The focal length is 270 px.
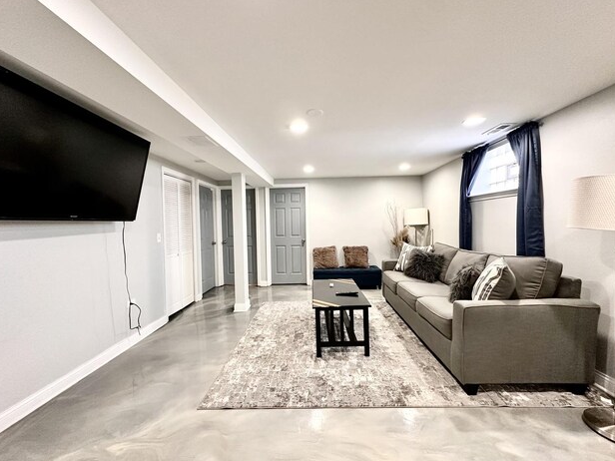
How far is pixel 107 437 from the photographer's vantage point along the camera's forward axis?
160cm

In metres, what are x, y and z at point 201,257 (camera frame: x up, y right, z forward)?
(-0.49, -1.88, 4.69)

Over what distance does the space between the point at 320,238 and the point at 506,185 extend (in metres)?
3.29

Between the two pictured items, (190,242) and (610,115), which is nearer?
(610,115)

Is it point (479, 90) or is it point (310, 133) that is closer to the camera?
point (479, 90)

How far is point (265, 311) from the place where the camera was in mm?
3867

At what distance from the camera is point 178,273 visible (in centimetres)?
397

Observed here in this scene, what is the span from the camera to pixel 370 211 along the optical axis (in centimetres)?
551

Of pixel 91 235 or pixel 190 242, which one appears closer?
pixel 91 235

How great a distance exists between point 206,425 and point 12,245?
1753 millimetres

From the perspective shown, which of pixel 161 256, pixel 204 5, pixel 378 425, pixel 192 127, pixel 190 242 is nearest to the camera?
pixel 204 5

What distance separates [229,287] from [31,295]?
3.61m

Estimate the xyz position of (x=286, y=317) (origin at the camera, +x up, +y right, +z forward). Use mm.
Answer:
(-1182, -293, 3592)

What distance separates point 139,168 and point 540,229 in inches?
150

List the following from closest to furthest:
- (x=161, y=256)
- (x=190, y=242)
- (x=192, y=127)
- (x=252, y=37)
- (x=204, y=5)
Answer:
(x=204, y=5)
(x=252, y=37)
(x=192, y=127)
(x=161, y=256)
(x=190, y=242)

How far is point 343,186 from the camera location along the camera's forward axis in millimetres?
5544

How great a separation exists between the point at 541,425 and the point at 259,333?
247 centimetres

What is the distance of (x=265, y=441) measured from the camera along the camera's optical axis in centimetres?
155

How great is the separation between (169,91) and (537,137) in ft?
10.3

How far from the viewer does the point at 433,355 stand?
248cm

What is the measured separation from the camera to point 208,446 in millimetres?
1523

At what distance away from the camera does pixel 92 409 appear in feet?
6.08

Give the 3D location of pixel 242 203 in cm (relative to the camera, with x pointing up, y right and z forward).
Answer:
(42, -99, 402)
